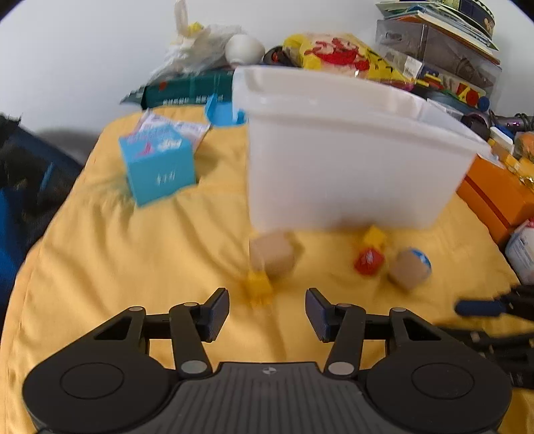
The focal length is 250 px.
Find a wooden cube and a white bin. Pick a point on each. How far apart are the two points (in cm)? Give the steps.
Wooden cube: pixel (271, 250), depth: about 20.0 cm
White bin: pixel (342, 151), depth: about 18.1 cm
Difference across the image: about 9.6 cm
Depth difference = 20.0 - 18.1 = 1.9 cm
Distance = sqrt(difference across the image^2 + depth difference^2) = sqrt(9.6^2 + 1.9^2) = 9.8 cm
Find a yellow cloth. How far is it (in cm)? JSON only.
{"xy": [106, 255], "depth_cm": 20.0}
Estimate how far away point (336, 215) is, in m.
0.237
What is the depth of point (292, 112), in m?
0.146
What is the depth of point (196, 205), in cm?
26.1
